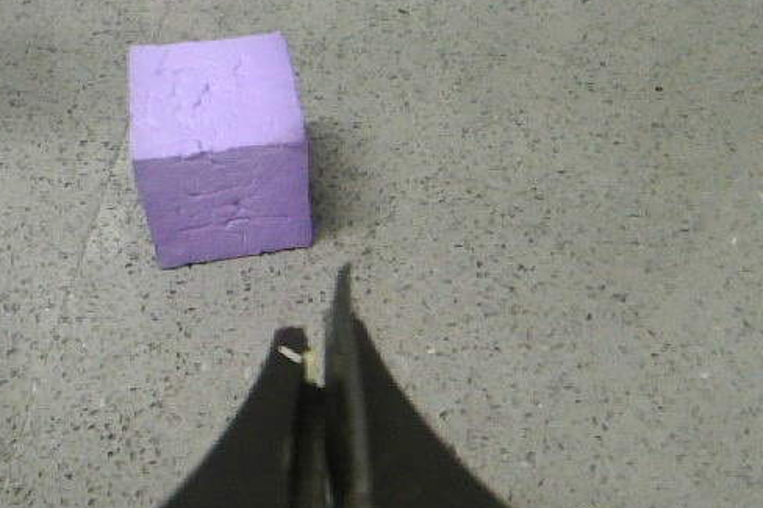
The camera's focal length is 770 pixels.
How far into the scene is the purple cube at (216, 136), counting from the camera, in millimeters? 256mm
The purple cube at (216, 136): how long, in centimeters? 8.1cm
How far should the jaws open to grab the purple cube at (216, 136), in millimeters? 57mm
